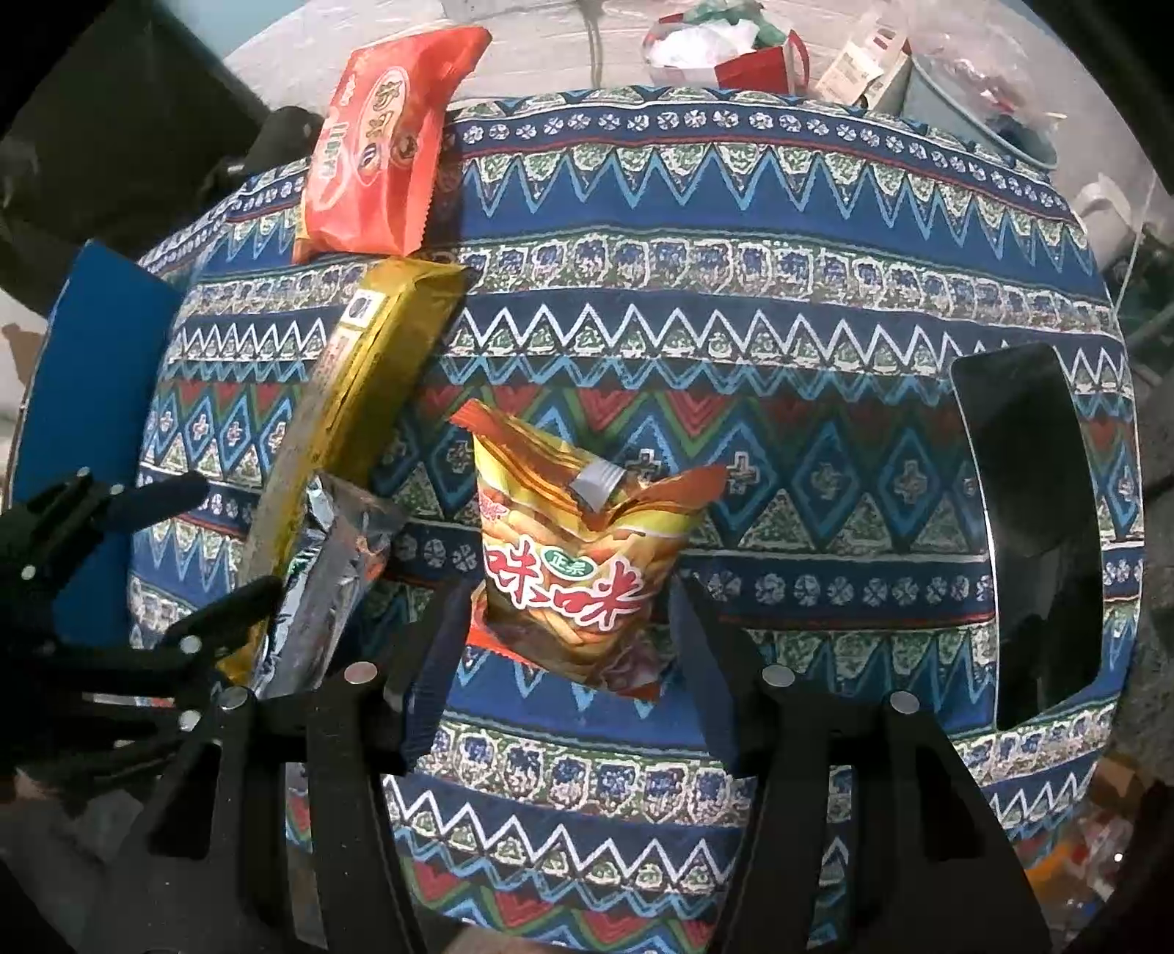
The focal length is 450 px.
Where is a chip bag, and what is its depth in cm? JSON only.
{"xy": [580, 541], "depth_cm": 10.4}
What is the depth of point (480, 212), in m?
0.19
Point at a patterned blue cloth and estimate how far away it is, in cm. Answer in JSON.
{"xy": [756, 282], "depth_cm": 16.0}
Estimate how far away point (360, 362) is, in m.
0.16
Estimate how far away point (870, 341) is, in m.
0.15
